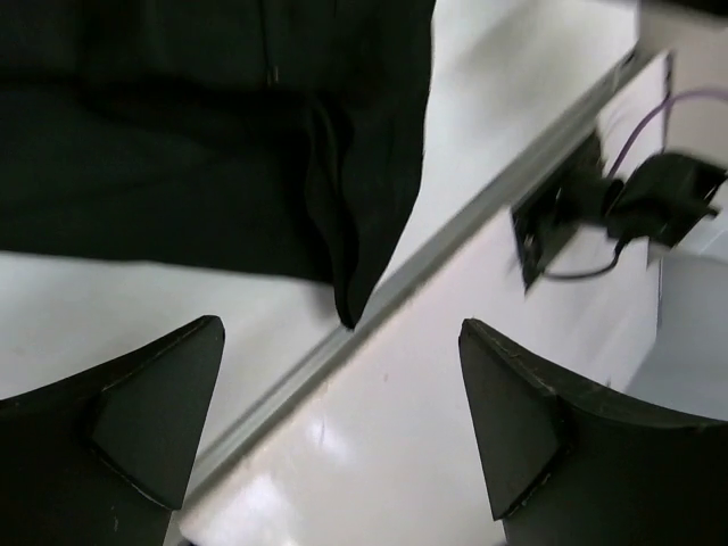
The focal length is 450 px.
Calculate the distance from the spot at (468, 91) to the spot at (534, 487). (in meters) Leave out the unit.
=> 0.376
Calculate the distance from the spot at (187, 162) to the spot at (539, 93). (in meters) Leave out the unit.
=> 0.381
Calculate the distance from the spot at (30, 46) to the spot at (180, 381). (in meters) Leave out the unit.
=> 0.174
Out of the spot at (468, 91) and the spot at (110, 102), which one is the farther away?
=> spot at (468, 91)
how much further back is the spot at (30, 46) compared to the spot at (180, 381)
(in meters) Leave out the unit.
=> 0.074
From the camera, how far is the spot at (187, 162) (meters)? Leave out the unit.
=> 0.246
Compared with the spot at (539, 93), is the spot at (534, 487) closer to the camera?
=> Yes
